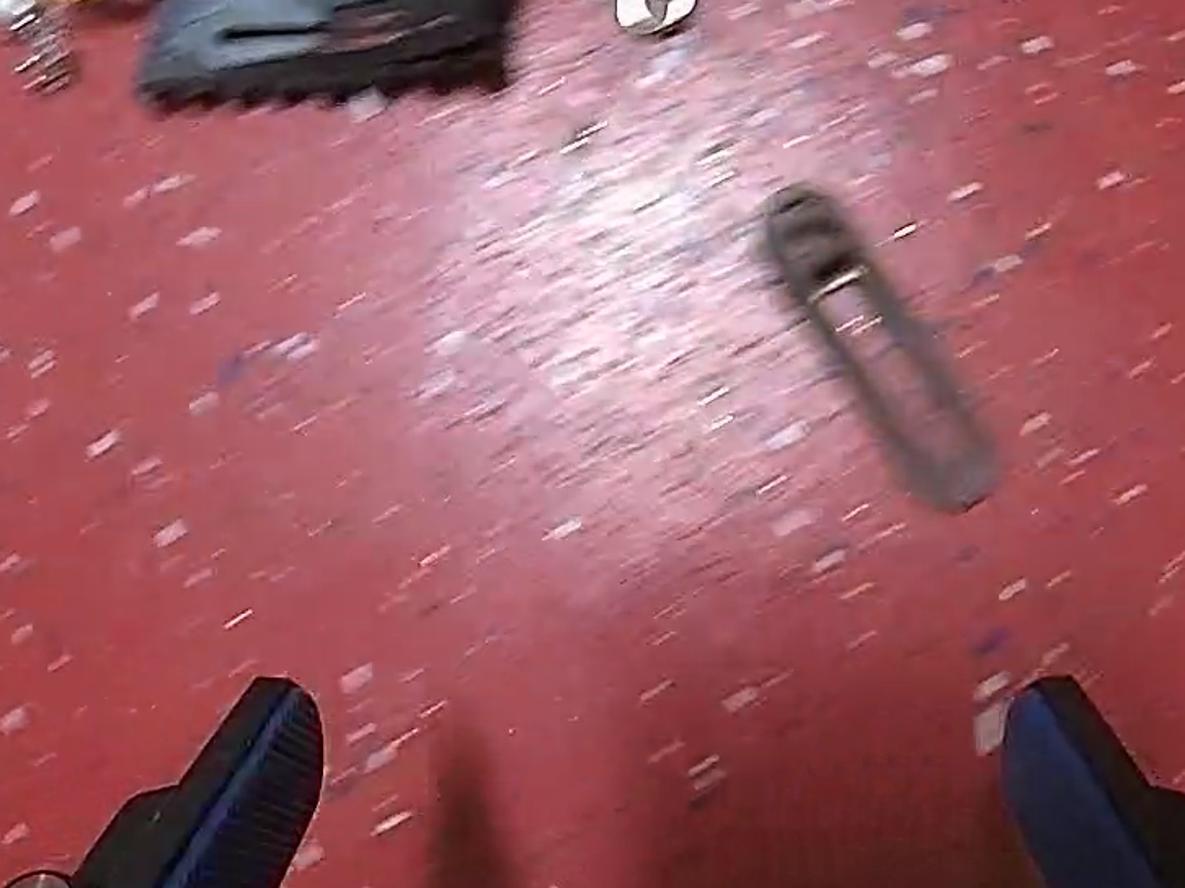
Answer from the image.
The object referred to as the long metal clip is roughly 0.062 m long.
